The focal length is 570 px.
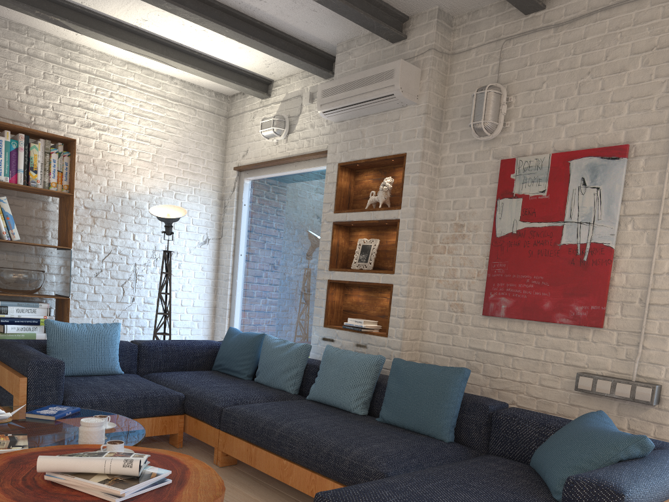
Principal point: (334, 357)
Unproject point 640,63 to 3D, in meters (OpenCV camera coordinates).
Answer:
(1.56, -1.50, 2.91)

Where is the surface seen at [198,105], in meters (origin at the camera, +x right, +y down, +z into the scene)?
(-1.33, -2.46, 5.57)

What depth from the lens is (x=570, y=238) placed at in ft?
10.4

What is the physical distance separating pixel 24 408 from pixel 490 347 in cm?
270

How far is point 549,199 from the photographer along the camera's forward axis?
3246 millimetres

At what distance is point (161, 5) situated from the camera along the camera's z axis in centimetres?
367

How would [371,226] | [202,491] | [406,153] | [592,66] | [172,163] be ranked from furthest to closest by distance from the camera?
1. [172,163]
2. [371,226]
3. [406,153]
4. [592,66]
5. [202,491]

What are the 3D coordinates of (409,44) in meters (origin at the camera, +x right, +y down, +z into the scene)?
(0.50, -2.09, 3.80)

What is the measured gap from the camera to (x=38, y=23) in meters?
4.46

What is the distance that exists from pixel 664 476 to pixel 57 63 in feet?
17.1

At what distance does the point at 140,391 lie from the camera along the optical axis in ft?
12.4

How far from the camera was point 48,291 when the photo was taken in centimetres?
490

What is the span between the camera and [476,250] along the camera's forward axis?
11.9ft

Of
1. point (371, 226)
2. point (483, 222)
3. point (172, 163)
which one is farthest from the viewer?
point (172, 163)

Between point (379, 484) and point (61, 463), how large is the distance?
1181 mm

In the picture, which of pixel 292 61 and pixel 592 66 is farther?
pixel 292 61

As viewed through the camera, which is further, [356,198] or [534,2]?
[356,198]

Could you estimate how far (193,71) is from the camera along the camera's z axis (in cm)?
479

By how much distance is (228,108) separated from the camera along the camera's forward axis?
5779mm

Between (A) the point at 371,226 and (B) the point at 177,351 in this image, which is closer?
(A) the point at 371,226

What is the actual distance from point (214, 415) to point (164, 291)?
2398mm

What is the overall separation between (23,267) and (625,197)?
4.48 meters

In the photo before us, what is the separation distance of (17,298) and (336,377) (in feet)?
9.59
